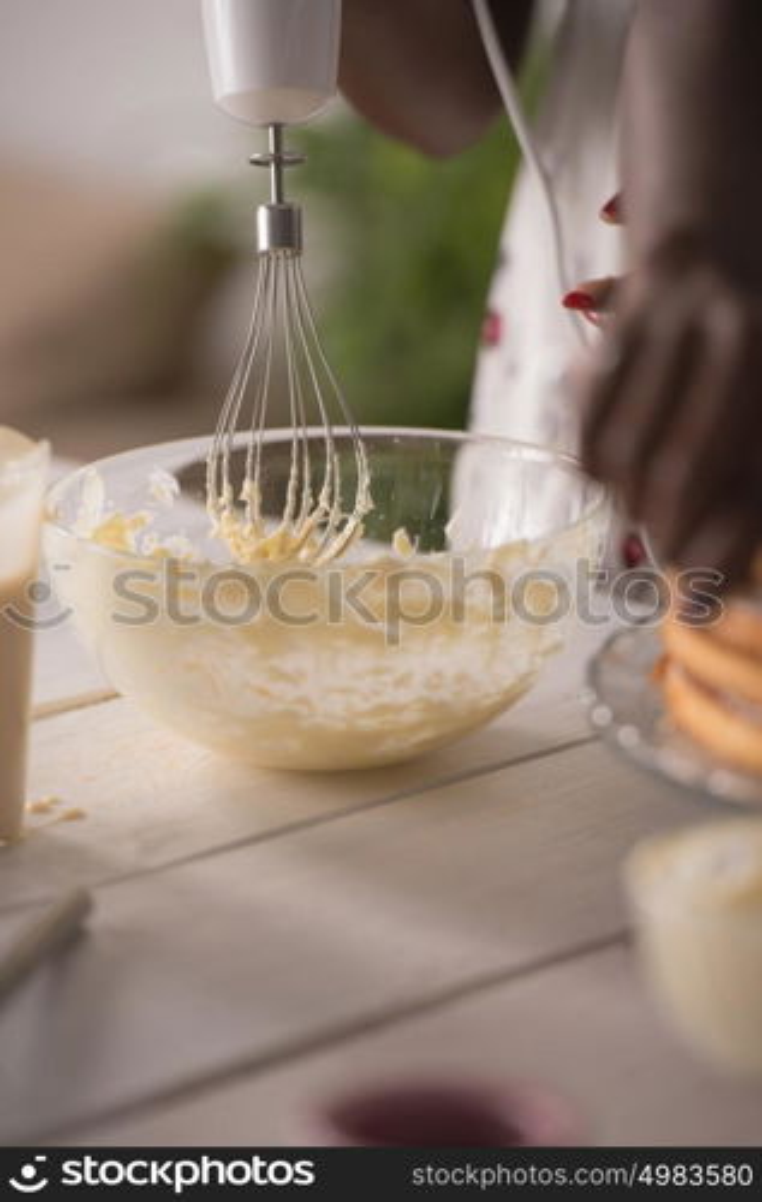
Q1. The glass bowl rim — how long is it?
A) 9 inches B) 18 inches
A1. A) 9 inches

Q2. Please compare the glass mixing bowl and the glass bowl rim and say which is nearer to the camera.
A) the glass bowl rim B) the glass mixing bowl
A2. B) the glass mixing bowl

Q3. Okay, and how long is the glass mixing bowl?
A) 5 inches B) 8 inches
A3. B) 8 inches

